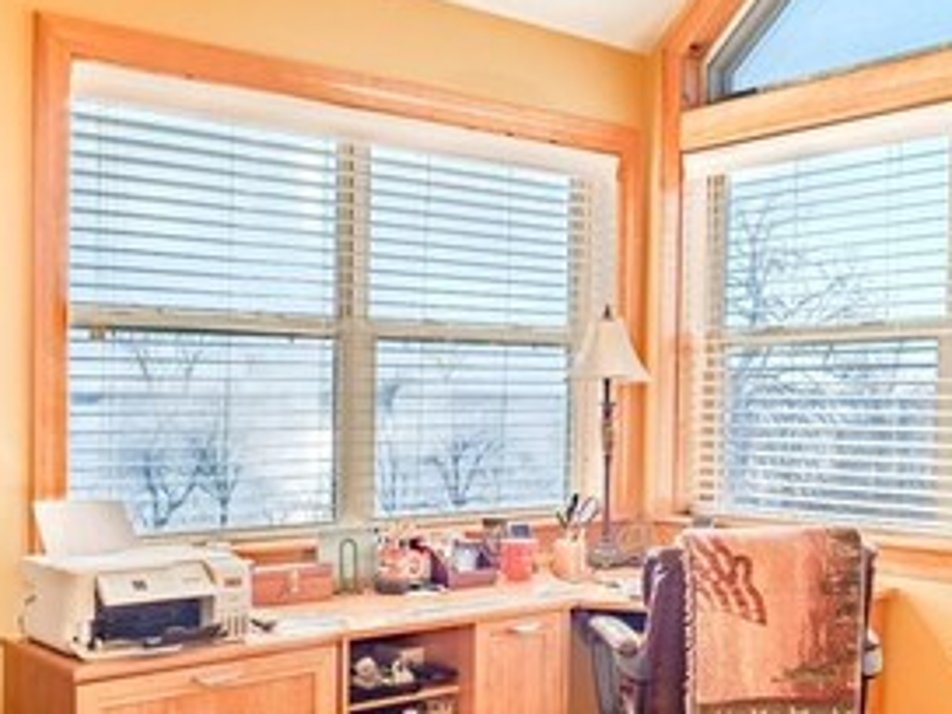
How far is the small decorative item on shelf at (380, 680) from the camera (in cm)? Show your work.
Edge pixels: (349, 678), (418, 674)
Physical size: about 17.4 cm
Size in the image = sqrt((418 - 349)^2 + (678 - 674)^2) = 69 px
Focal length: about 1260 px
Depth = focal length * physical size / size in the image = 1260 * 17.4 / 69 = 317.7 cm
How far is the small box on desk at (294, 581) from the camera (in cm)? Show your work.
Edge pixels: (251, 586), (337, 580)
Physical size: about 22.6 cm
Size in the image = sqrt((337 - 251)^2 + (586 - 580)^2) = 86 px
Depth = focal length * physical size / size in the image = 1260 * 22.6 / 86 = 331.1 cm
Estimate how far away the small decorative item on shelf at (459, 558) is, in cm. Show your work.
Edge pixels: (430, 561), (497, 562)
Physical size: about 19.1 cm
Size in the image = sqrt((497 - 430)^2 + (562 - 561)^2) = 67 px
Depth = focal length * physical size / size in the image = 1260 * 19.1 / 67 = 359.2 cm
